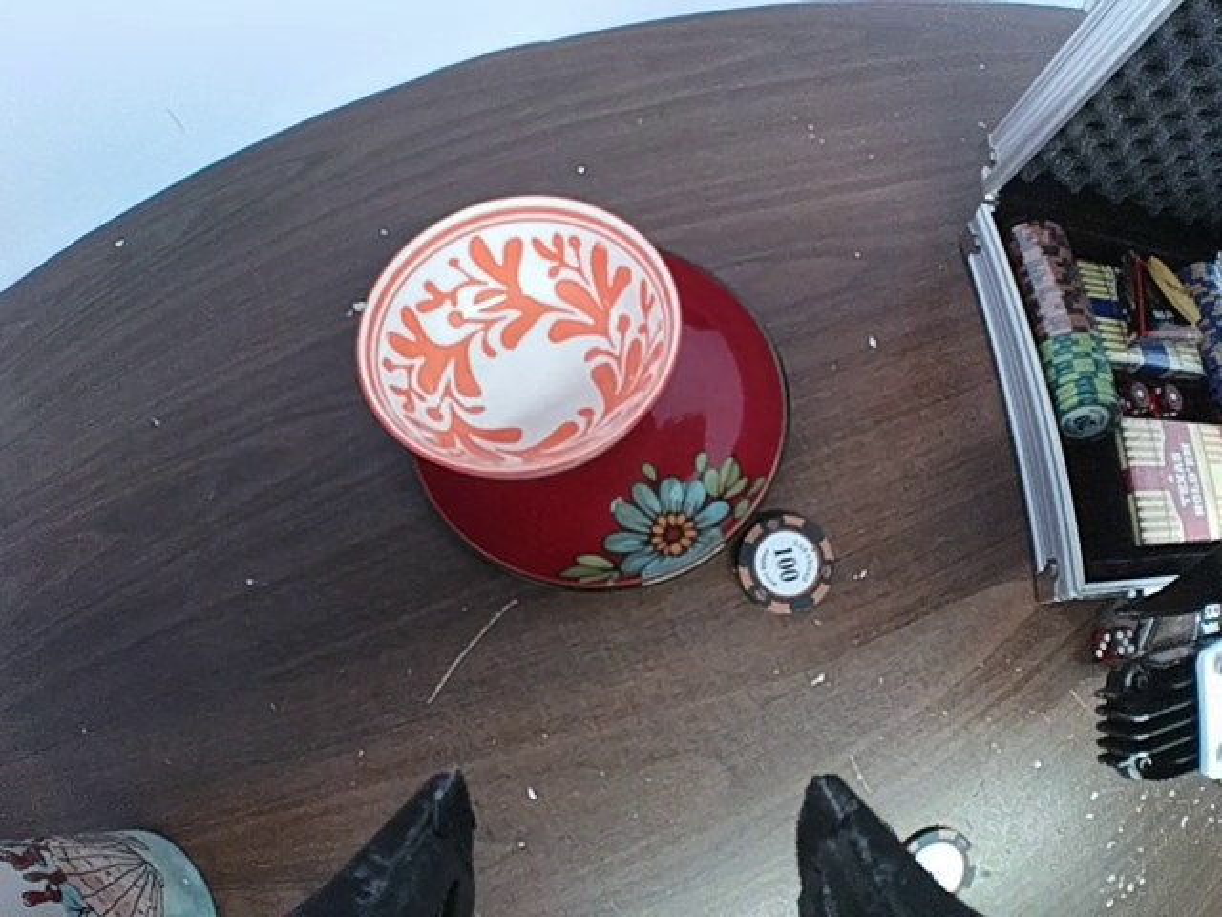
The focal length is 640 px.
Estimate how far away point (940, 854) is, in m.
0.21
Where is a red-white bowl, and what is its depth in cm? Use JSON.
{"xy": [520, 339], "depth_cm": 26.2}
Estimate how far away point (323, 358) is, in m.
0.29
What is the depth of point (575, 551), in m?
0.24
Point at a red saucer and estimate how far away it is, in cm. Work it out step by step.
Pixel: (646, 511)
Edges: (501, 562), (766, 340)
Span in the image = √((766 − 501)² + (562 − 340)²) = 346 px
True span ≈ 14.3 cm
Depth = focal length × true span / span in the image = 640 × 14.3 / 346 = 26.5 cm
